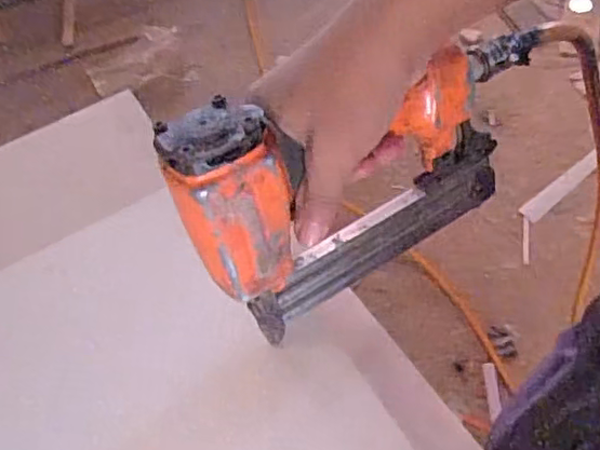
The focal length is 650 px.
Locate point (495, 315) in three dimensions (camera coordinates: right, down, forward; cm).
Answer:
(41.3, 19.2, 137.9)

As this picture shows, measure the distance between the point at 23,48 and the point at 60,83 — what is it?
0.131 m

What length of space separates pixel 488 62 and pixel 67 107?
143.7 cm

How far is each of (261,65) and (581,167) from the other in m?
0.867

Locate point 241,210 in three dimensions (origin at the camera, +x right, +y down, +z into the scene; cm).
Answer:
(-3.1, -0.7, 34.4)

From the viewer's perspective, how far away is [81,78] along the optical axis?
1666mm

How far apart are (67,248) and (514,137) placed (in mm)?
1297

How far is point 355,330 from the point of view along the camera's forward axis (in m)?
0.497

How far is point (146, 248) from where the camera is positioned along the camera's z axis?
19.75 inches

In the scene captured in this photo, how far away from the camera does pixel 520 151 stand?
1.585 metres

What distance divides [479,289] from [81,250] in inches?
42.42

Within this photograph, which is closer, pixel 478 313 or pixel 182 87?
pixel 478 313

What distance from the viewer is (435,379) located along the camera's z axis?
1304 millimetres

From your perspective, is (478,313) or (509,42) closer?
(509,42)

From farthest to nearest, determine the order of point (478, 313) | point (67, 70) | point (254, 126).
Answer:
1. point (67, 70)
2. point (478, 313)
3. point (254, 126)

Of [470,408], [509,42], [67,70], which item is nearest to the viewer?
[509,42]

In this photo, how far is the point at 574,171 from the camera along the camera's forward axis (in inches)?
58.67

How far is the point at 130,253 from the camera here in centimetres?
49.9

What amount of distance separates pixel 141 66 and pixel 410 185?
138.6 centimetres

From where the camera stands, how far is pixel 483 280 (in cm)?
142.5

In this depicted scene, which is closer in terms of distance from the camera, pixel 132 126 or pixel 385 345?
pixel 385 345

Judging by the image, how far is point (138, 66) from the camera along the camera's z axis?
169.8 cm

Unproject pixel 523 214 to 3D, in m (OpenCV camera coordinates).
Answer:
(0.511, -0.025, 1.489)
